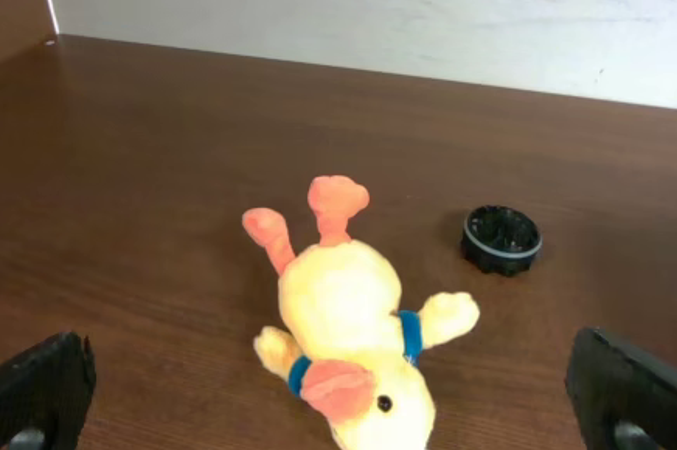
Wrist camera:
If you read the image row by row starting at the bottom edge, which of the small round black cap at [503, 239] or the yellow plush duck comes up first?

the yellow plush duck

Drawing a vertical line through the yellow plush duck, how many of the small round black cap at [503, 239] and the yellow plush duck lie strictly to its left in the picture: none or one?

none

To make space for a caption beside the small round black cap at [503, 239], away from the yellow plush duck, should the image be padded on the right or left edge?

right

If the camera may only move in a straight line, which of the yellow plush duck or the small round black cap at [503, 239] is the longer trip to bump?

the small round black cap

